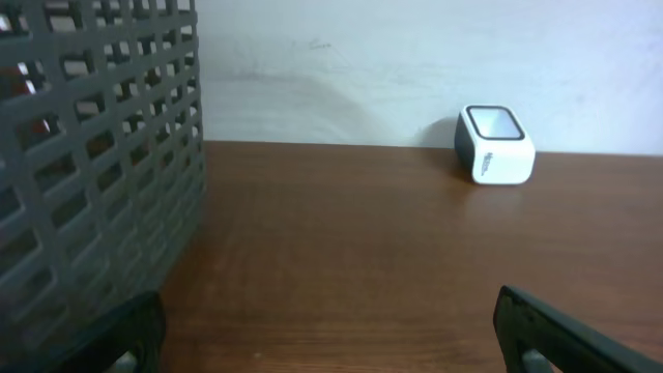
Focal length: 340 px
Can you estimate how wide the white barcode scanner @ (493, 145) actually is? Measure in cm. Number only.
11.2
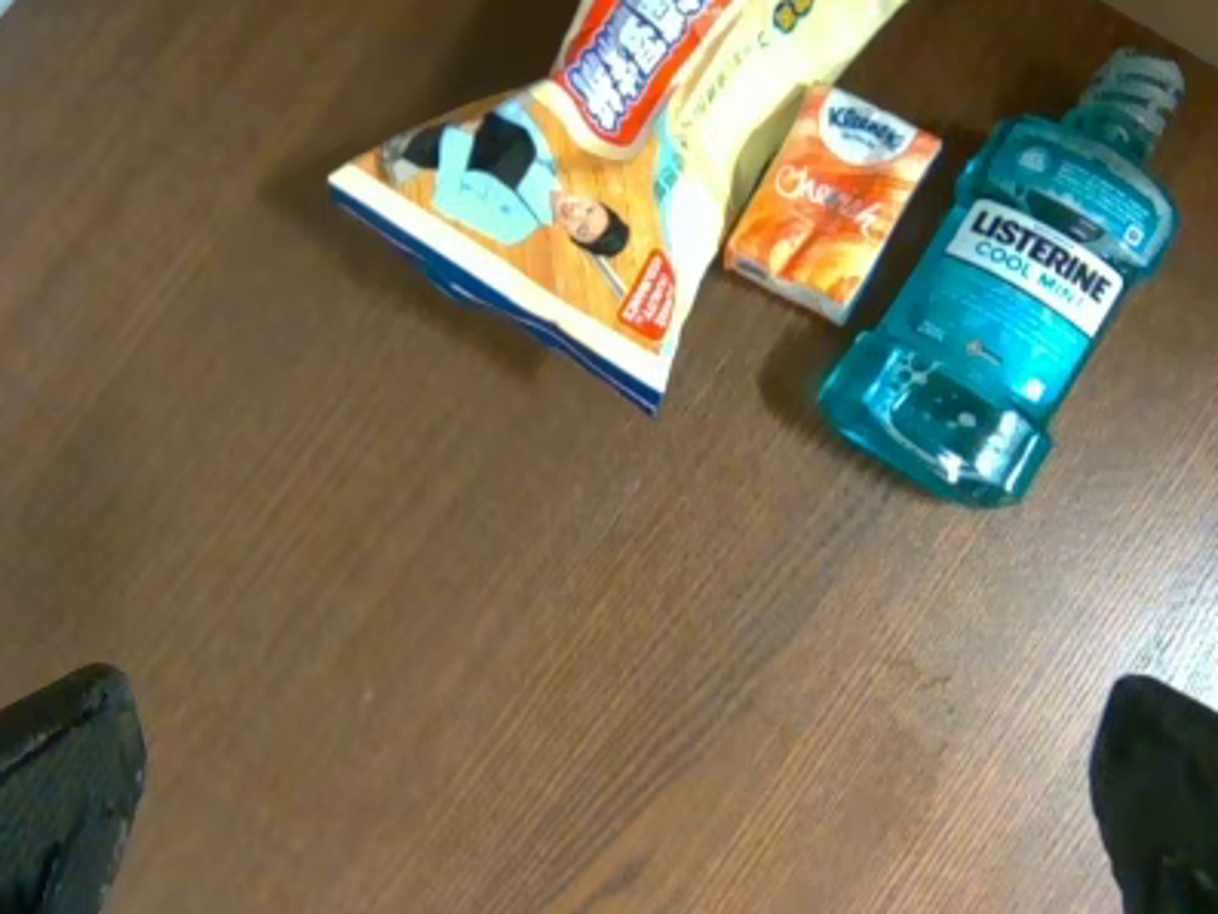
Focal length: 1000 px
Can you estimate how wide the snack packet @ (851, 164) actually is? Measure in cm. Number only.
4.9
